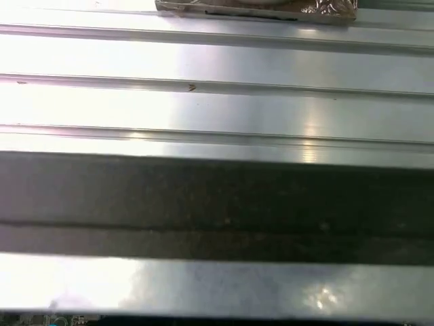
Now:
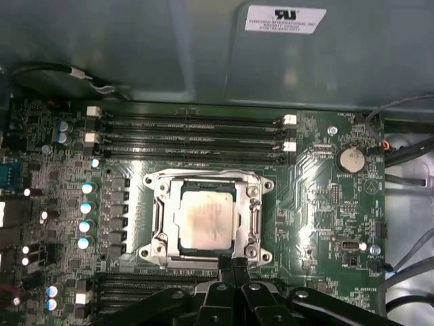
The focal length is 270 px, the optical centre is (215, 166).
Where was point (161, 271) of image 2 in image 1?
out of view
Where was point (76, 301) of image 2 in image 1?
out of view
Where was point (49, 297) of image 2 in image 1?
out of view
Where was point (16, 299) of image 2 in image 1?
out of view
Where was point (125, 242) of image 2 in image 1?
out of view
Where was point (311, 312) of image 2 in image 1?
on the gripper
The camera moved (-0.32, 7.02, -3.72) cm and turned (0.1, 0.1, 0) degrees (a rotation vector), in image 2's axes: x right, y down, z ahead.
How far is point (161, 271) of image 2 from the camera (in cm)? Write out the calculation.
Same point in image 1: out of view, so can't triangulate
Estimated depth ≈ 20.6 cm
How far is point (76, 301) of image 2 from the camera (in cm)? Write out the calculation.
Same point in image 1: out of view, so can't triangulate
Estimated depth ≈ 18.6 cm
